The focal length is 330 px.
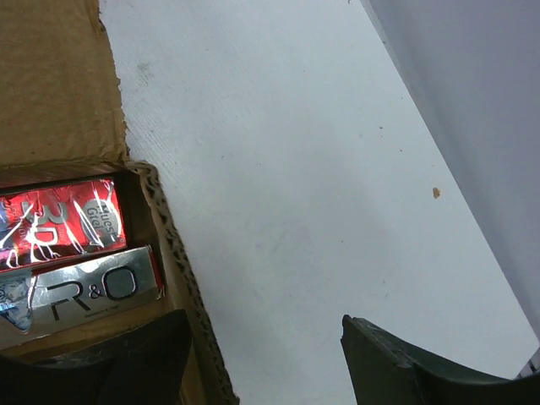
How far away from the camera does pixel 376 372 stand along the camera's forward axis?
96 millimetres

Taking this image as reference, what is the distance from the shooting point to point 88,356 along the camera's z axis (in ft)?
0.272

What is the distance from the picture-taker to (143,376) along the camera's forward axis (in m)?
0.100

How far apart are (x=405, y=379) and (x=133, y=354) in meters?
0.073

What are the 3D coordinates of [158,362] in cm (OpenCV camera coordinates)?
(-3.7, 5.3, 11.1)

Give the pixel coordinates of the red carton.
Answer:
(62, 227)

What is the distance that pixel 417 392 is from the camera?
0.073 m

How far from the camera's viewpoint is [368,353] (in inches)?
3.99

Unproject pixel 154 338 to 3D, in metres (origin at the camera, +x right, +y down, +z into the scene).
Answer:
(-0.037, 0.044, 0.106)

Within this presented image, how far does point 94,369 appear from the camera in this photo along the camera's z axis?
0.074 m

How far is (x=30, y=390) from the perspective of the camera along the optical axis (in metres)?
0.052

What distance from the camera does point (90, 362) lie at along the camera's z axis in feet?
0.252
